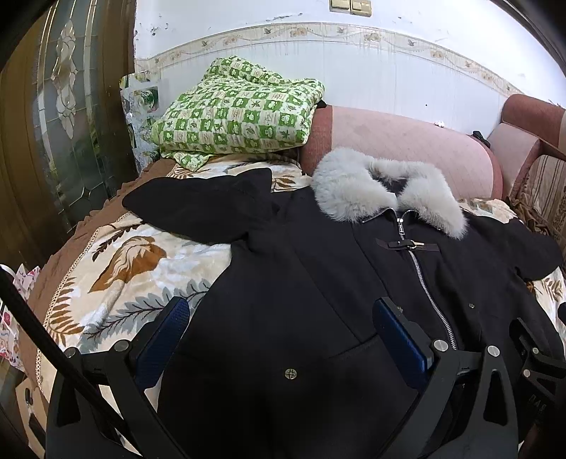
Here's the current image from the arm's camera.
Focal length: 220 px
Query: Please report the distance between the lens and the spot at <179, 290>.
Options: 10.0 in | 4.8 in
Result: 10.0 in
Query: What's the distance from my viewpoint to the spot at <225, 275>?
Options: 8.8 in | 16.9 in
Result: 8.8 in
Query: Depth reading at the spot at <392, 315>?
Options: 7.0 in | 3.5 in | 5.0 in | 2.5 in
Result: 3.5 in
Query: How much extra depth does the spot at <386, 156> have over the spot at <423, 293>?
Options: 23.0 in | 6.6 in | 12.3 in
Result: 12.3 in
